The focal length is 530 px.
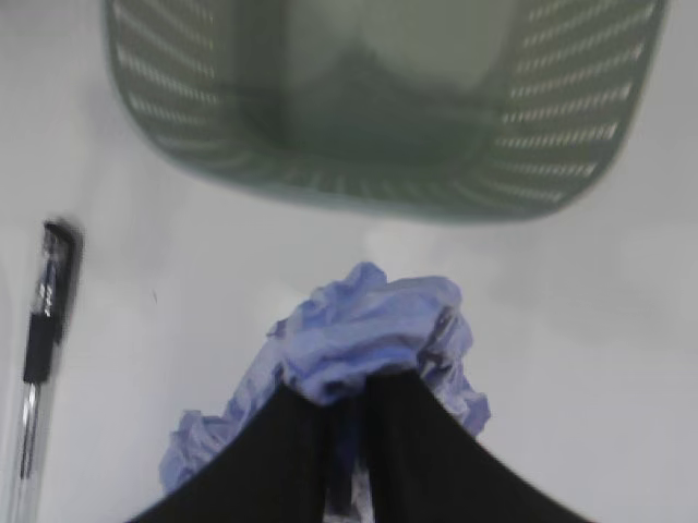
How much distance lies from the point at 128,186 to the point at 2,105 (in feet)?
0.200

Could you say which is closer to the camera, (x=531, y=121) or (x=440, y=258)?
(x=531, y=121)

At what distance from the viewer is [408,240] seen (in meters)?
0.243

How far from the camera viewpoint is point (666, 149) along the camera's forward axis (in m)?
0.245

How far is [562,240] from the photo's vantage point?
24.6 centimetres

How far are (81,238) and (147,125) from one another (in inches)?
4.21

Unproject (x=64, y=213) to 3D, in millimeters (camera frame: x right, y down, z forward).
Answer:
(-124, -12, 234)

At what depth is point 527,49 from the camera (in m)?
0.218

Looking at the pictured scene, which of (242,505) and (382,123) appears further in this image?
(382,123)

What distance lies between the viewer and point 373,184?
9.40 inches

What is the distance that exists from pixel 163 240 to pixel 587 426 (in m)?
0.214

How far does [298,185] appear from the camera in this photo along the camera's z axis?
0.779 ft

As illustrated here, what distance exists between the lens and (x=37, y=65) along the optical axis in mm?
227

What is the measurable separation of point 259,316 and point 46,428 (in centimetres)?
10.7

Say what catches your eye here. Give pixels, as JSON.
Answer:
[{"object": "crumpled bluish waste paper", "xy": [365, 328]}]

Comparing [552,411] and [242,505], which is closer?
[242,505]

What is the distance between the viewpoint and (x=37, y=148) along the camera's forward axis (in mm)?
231

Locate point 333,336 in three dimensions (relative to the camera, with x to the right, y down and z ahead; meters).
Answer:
(-0.004, 0.019, 0.107)
